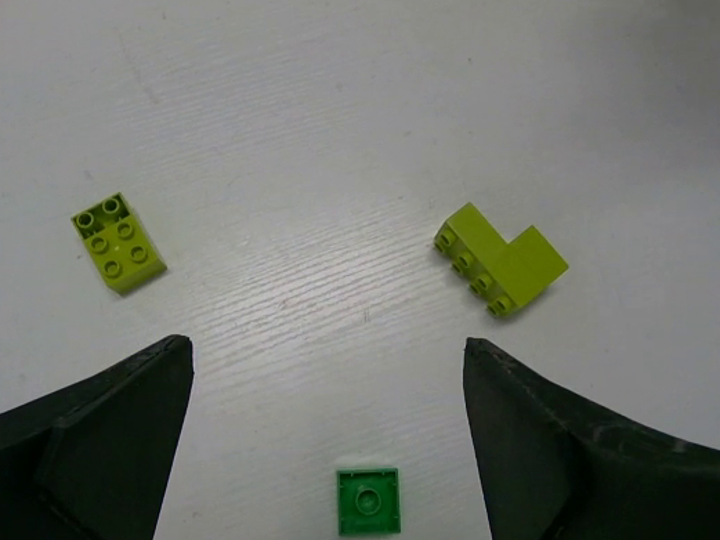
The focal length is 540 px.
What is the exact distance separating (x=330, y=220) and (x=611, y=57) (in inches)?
8.91

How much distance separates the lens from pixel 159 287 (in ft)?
1.030

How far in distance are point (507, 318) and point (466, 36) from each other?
19.4 centimetres

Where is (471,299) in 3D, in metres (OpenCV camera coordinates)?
(0.067, 0.017, 0.326)

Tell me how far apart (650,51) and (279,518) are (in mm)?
386

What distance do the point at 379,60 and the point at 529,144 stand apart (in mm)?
113

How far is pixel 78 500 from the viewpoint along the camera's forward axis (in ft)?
0.281

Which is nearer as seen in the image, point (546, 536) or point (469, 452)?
point (546, 536)

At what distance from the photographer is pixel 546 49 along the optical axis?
0.375 m

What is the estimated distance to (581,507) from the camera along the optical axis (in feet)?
0.249

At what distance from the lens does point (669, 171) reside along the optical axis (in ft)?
1.174

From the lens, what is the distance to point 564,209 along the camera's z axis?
1.134 feet

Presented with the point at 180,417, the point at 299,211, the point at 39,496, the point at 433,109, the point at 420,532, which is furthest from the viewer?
the point at 433,109

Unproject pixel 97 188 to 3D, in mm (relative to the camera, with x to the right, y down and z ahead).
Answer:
(-160, -50, 327)

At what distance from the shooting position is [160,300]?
31.2cm

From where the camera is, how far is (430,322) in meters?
0.320

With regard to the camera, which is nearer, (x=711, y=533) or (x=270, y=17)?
(x=711, y=533)

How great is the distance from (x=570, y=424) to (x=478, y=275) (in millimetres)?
222

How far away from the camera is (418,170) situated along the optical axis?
34.5 centimetres

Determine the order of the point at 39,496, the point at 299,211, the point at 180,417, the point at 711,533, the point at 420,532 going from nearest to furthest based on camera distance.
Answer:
the point at 711,533 → the point at 39,496 → the point at 180,417 → the point at 420,532 → the point at 299,211

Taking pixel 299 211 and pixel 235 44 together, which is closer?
pixel 299 211

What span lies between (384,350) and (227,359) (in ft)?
0.297

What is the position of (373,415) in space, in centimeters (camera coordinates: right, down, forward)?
(0.8, 8.2, 30.4)
